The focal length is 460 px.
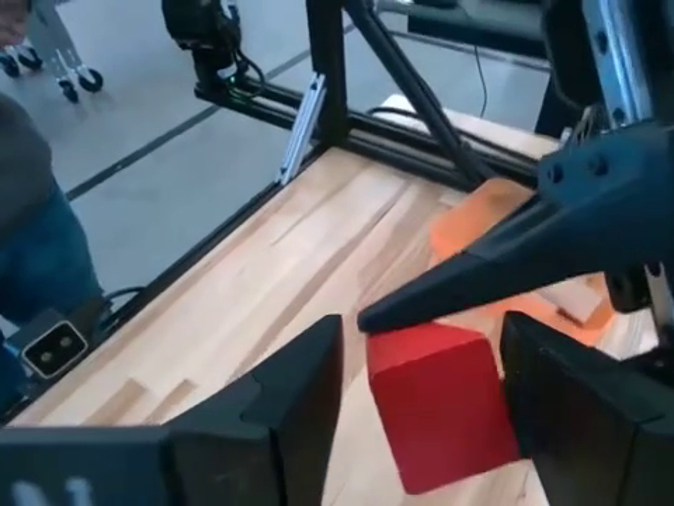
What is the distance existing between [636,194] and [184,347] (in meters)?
0.430

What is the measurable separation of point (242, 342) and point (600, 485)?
1.371 ft

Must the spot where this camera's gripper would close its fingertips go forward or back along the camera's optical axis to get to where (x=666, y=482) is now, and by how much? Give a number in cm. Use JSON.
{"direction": "back", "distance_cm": 5.9}

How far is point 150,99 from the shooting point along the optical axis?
2656mm

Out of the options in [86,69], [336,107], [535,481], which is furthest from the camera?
[86,69]

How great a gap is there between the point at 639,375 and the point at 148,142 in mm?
2546

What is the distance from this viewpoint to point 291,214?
0.581 meters

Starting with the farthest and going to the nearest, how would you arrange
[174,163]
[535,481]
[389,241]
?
1. [174,163]
2. [389,241]
3. [535,481]

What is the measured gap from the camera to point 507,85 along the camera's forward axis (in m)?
0.915

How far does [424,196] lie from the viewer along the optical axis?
592mm

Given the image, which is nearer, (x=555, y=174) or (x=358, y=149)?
(x=555, y=174)

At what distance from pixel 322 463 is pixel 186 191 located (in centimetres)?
209.6

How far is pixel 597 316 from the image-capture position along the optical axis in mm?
389

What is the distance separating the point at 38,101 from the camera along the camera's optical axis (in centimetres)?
267.6

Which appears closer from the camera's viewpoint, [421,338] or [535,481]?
[421,338]

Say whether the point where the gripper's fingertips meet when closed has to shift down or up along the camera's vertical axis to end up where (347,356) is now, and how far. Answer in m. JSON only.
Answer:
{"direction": "down", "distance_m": 0.079}

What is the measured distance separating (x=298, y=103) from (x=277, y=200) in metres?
0.221

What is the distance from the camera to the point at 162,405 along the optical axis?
1.358 ft

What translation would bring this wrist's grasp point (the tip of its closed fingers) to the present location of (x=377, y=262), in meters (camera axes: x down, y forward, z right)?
(-0.009, 0.408, 0.026)

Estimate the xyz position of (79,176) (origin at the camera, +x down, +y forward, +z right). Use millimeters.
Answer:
(-349, 2176, -1170)

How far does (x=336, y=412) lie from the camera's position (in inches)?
3.81

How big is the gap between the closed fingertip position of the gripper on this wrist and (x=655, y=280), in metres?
0.070

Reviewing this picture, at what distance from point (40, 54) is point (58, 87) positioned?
0.201 metres

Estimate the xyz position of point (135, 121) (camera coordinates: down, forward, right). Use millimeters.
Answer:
(-691, 2493, -1054)

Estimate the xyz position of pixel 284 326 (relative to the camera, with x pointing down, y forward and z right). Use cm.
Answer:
(7.4, 46.3, -5.2)

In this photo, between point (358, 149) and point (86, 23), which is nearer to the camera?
point (358, 149)

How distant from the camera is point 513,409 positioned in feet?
0.301
